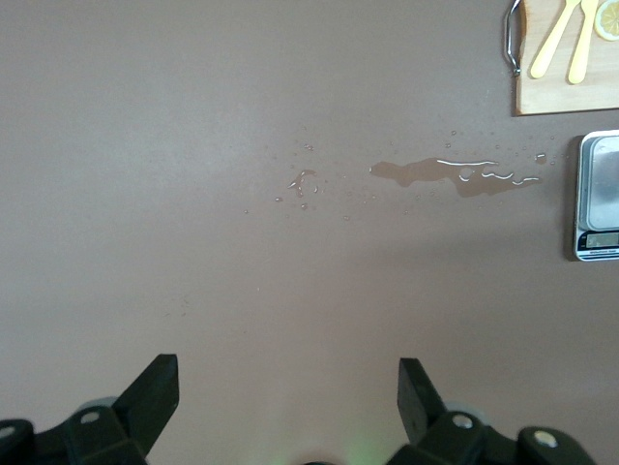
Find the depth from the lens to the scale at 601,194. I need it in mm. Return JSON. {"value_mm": 566}
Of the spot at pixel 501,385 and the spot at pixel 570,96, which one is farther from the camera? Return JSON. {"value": "spot at pixel 501,385"}
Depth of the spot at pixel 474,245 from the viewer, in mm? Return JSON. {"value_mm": 623}
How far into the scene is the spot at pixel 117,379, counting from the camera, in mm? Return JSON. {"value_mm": 680}
